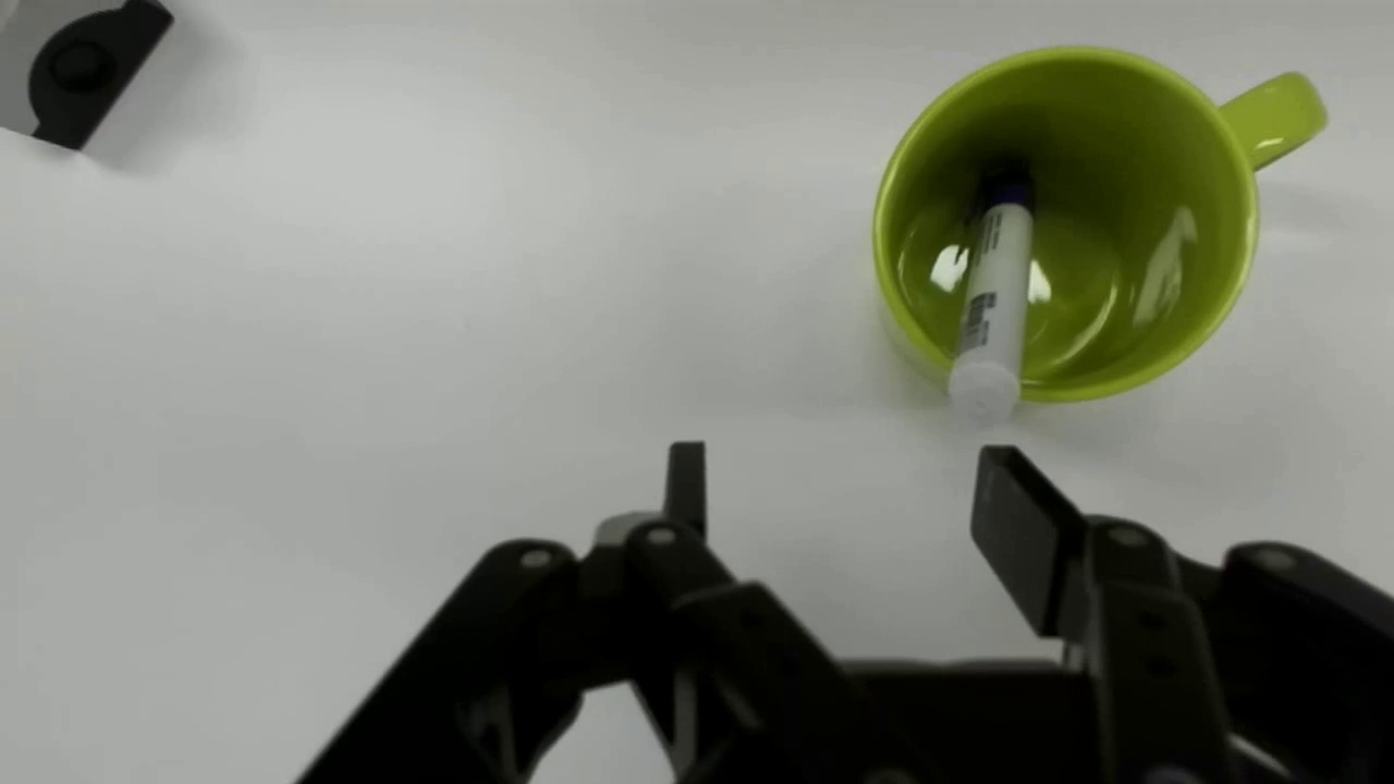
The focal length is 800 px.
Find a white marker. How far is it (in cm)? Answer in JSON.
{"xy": [998, 278], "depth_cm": 19.9}
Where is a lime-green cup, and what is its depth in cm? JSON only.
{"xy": [1159, 143], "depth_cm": 20.3}
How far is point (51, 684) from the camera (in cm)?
37.5
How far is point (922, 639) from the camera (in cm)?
28.7
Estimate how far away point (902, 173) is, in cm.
20.1
